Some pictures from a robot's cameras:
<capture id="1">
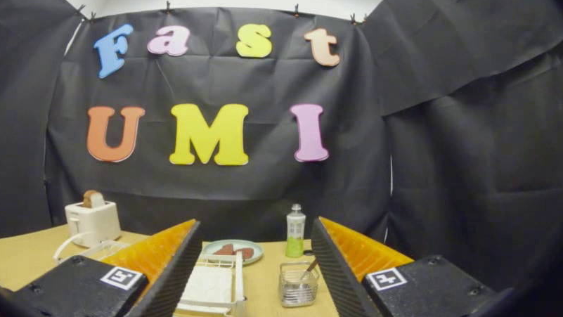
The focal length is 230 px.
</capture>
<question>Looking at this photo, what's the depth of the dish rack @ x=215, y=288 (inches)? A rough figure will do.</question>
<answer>around 17 inches</answer>
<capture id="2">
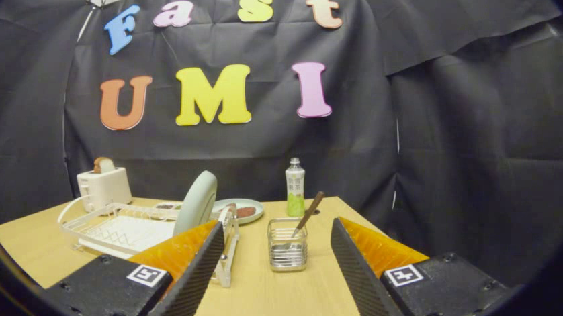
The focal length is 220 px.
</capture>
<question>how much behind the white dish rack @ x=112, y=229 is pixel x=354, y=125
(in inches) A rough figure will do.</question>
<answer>around 23 inches</answer>
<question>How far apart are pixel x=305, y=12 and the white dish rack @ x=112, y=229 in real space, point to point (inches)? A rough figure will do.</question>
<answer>around 56 inches</answer>
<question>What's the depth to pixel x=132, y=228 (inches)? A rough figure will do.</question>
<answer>around 18 inches</answer>
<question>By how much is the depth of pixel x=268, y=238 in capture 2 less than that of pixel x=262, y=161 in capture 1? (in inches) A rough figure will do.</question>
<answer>24 inches</answer>
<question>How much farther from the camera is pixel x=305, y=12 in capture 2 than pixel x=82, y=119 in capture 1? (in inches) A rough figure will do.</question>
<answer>7 inches</answer>
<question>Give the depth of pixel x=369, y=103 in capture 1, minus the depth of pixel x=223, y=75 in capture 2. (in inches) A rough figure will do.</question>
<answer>8 inches</answer>
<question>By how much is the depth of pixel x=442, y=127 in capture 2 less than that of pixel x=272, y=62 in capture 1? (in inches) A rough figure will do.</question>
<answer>15 inches</answer>
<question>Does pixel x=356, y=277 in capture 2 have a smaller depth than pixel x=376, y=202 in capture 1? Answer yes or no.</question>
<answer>yes</answer>
